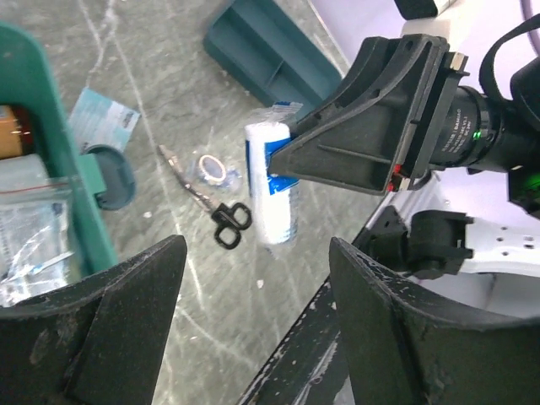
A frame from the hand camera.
Seen from the camera, point (98,360) lies at a depth of three inches.
The distance from the camera to point (324,130) is eight inches.
Comparing how far point (391,78) and point (137,80) are from the camera, the nearer is point (391,78).
Relative to the camera, point (103,256) is deeper than point (386,353) by six inches.
The depth of point (73,227) is ten inches.
The distance of point (391,78) from point (98,360) is about eight inches.
